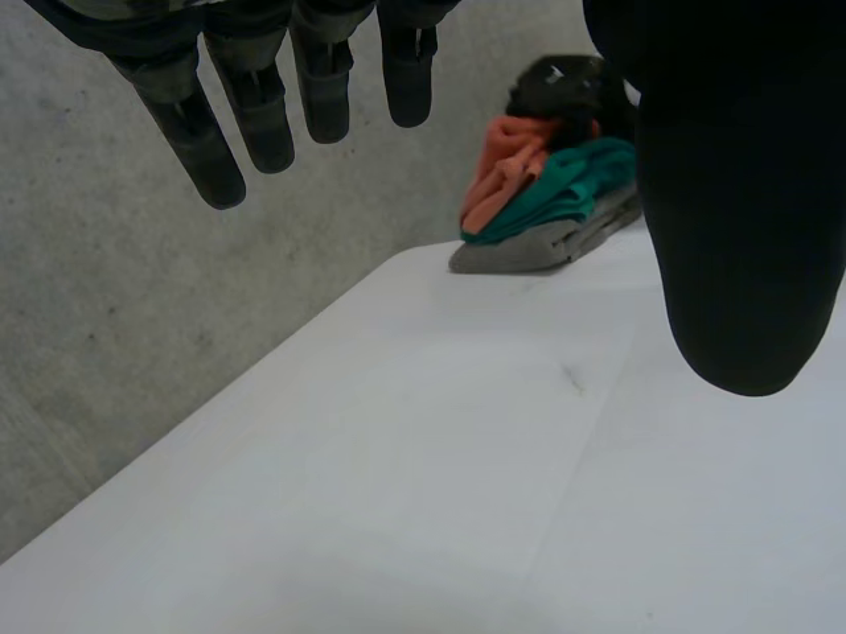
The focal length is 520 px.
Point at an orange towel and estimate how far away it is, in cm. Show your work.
Pixel: (516, 155)
Edge pixels: (489, 220), (527, 117)
Apparent size = √((527 − 489)² + (220 − 117)²) = 110 px
Actual size ≈ 13.7 cm
Distance = focal length × actual size / apparent size = 520 × 13.7 / 110 = 64.8 cm
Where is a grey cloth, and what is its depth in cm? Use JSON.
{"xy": [557, 243], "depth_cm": 61.8}
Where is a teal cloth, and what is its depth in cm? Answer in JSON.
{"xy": [583, 172], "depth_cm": 62.3}
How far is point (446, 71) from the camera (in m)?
1.191
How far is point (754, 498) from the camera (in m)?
0.278
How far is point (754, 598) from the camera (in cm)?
23.4
